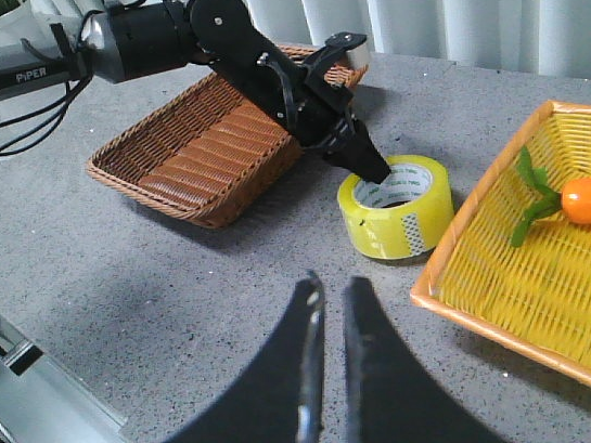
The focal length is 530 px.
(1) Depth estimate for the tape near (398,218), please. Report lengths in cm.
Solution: 47.6 centimeters
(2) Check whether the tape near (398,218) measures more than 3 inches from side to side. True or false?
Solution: True
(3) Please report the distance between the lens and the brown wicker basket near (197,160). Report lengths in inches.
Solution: 28.2 inches
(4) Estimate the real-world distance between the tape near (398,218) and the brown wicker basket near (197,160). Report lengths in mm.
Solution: 344 millimeters
